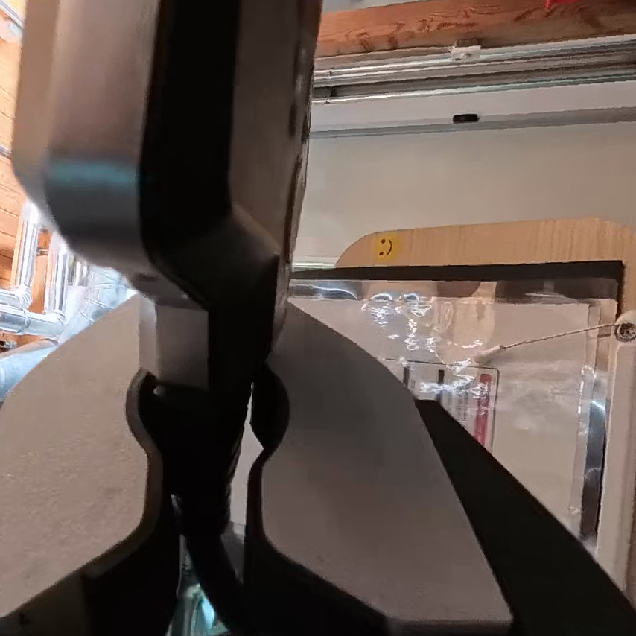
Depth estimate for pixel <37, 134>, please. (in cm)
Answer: About 4.3cm from the camera.
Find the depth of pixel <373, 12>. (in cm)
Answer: It's roughly 300.1cm from the lens.
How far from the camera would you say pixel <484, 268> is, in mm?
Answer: I'd estimate 456mm.
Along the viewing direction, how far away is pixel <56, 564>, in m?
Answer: About 0.064m from the camera.
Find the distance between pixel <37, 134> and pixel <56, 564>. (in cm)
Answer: Somewhere around 4.8cm.
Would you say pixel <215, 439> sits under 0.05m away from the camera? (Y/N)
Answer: N
